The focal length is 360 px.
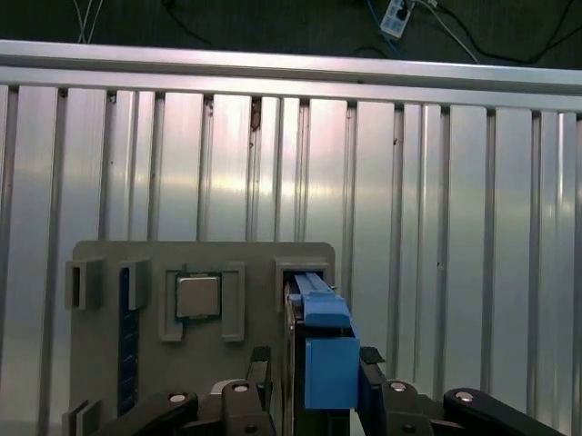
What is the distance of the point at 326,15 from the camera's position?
1171 mm

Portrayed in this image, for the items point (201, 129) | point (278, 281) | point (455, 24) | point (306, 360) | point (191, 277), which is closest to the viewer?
point (306, 360)

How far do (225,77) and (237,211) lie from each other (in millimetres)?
113

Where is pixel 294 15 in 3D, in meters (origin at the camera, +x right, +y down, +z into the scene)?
(0.016, -0.678, 1.168)

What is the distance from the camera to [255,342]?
0.930 feet

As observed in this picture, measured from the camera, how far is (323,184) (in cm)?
30.0

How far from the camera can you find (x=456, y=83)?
307mm

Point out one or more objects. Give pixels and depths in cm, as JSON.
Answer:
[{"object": "small square silver chip", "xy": [197, 296], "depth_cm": 27.5}]

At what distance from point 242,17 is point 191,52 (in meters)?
1.015

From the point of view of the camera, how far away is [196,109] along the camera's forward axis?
0.981 feet

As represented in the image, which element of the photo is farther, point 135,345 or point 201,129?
point 201,129

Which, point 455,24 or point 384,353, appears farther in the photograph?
point 455,24

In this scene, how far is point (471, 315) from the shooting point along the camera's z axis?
300mm

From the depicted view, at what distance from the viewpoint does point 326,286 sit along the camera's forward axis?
0.185m

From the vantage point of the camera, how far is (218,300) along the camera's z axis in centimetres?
28.0

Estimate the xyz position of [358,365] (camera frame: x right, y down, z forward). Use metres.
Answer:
(0.026, 0.054, 0.136)

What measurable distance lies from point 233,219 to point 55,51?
0.202 m

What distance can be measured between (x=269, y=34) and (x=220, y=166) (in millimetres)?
1035
